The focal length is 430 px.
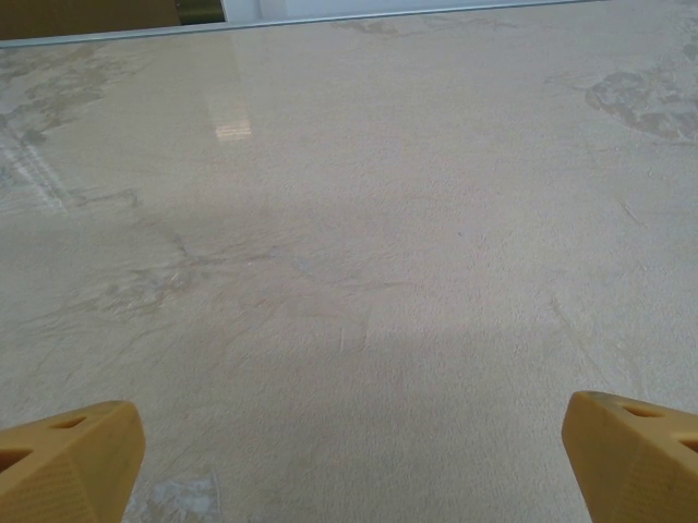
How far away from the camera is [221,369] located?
16.9cm

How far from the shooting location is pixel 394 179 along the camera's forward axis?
0.234 meters

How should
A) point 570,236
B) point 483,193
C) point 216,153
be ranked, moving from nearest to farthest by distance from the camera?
1. point 570,236
2. point 483,193
3. point 216,153

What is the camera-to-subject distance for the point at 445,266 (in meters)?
0.197

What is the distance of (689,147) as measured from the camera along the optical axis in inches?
9.54

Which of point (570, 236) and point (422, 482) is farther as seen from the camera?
point (570, 236)

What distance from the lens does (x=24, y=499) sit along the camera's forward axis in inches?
2.48

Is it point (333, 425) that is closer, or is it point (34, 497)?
point (34, 497)

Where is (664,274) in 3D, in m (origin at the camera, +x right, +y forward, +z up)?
(0.144, 0.189, -0.007)

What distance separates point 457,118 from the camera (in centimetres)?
26.7

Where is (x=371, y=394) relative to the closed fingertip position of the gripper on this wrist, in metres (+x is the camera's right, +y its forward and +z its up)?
(0.009, 0.067, -0.017)

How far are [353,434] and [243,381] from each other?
0.155 ft

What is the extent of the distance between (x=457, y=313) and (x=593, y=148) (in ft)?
0.476

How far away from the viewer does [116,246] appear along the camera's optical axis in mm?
211

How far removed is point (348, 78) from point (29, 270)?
22.7 centimetres

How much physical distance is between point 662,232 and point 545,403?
0.114 meters

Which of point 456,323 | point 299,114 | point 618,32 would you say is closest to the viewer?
point 456,323

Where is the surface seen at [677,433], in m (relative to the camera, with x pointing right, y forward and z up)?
(0.056, 0.070, -0.029)

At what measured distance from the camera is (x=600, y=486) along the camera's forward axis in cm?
8.2

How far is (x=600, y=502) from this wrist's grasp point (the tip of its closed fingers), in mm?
52

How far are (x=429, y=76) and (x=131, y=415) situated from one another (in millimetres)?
284

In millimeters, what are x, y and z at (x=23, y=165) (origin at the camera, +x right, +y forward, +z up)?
(-195, 255, 57)

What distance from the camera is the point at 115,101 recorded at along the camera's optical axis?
0.967 ft

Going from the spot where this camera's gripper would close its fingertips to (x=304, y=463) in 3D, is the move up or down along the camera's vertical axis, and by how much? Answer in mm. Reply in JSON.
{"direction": "down", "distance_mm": 37}

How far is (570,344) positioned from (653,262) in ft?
0.215

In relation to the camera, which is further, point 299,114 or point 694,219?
point 299,114

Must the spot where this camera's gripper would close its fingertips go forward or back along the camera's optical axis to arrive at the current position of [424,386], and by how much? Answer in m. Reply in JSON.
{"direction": "forward", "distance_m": 0.068}
